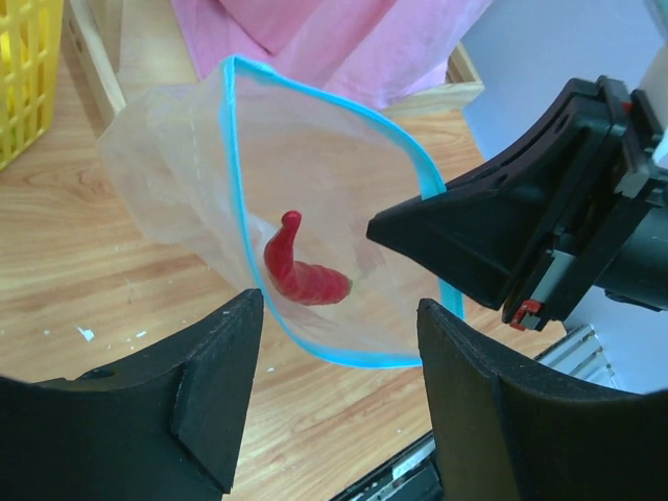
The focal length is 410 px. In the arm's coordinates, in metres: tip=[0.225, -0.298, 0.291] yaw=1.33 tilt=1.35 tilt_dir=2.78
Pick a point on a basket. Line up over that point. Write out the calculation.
Basket: at (31, 23)
Where the gripper would land: (195, 386)
Gap right in the picture ~ -0.163 m
Gap up in the picture ~ 0.186 m
Picture right, in the arm's axes = (cos(yaw), sin(yaw)) = (cos(1.33), sin(1.33)) = (0.238, 0.971)
Picture up, in the arm's axes = (-sin(yaw), cos(yaw)) = (-0.971, 0.238)
Move = gap right * picture right + gap up * picture up = -0.163 * (0.238, 0.971) + 0.186 * (-0.971, 0.238) = (-0.219, -0.114) m
Goal = tip + move = (0.225, -0.298) + (-0.219, -0.114) = (0.006, -0.412) m
Length of the move = sqrt((-0.219)**2 + (-0.114)**2) = 0.247 m
Lined up before moving (within 0.02 m)? 0.247 >= 0.02, so no
